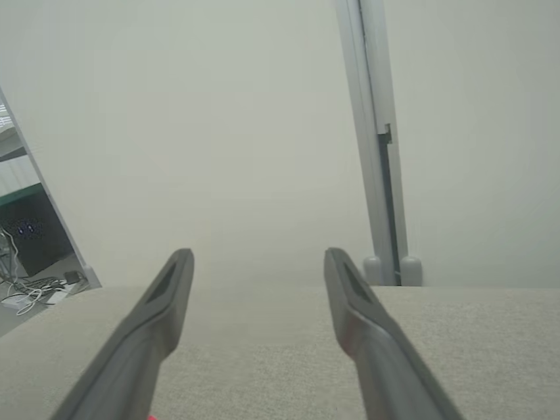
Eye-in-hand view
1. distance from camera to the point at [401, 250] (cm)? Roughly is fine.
~68 cm
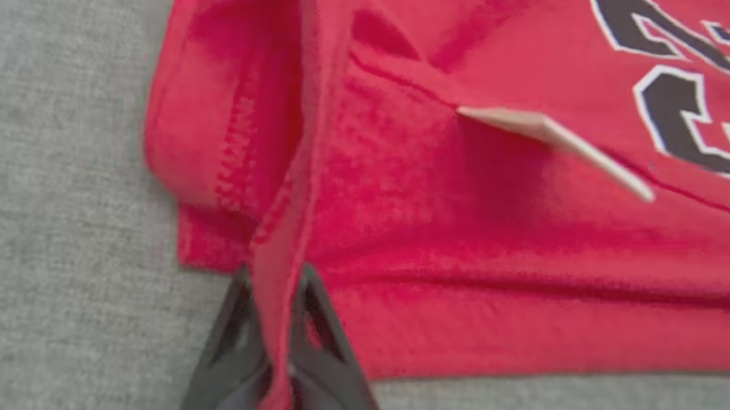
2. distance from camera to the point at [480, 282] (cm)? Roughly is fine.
~12 cm
